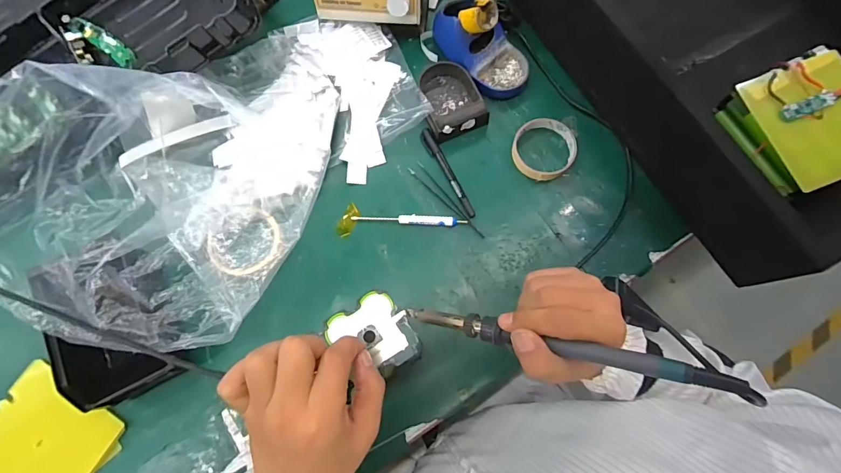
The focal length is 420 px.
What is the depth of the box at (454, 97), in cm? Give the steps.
Edges: (434, 63), (463, 134)
Physical size across the view ≈ 10.5 cm
Size in pixels = sqrt((463 - 434)^2 + (134 - 63)^2) = 77 px
Depth = focal length * physical size / size in pixels = 420 * 10.5 / 77 = 57.3 cm
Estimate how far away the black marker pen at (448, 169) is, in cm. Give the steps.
Edges: (423, 129), (472, 218)
Physical size across the view ≈ 13.5 cm
Size in pixels = sqrt((472 - 423)^2 + (218 - 129)^2) = 102 px
Depth = focal length * physical size / size in pixels = 420 * 13.5 / 102 = 55.6 cm
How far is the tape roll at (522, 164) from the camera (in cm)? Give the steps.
Edges: (511, 150), (577, 150)
Physical size across the view ≈ 8.9 cm
Size in pixels = 577 - 511 = 66 px
Depth = focal length * physical size / size in pixels = 420 * 8.9 / 66 = 56.6 cm
